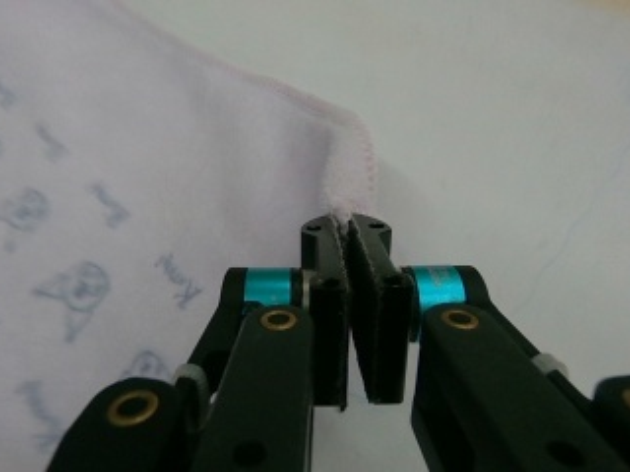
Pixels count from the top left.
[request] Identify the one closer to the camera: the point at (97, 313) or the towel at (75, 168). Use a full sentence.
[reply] In this photo, of the point at (97, 313) and the towel at (75, 168), the one closer to the camera is the point at (97, 313).
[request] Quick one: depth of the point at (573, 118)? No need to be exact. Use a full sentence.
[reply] The point at (573, 118) has a depth from the camera of 166 mm.
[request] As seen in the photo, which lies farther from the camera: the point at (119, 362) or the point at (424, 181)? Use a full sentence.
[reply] Out of the point at (119, 362) and the point at (424, 181), the one further from the camera is the point at (424, 181).
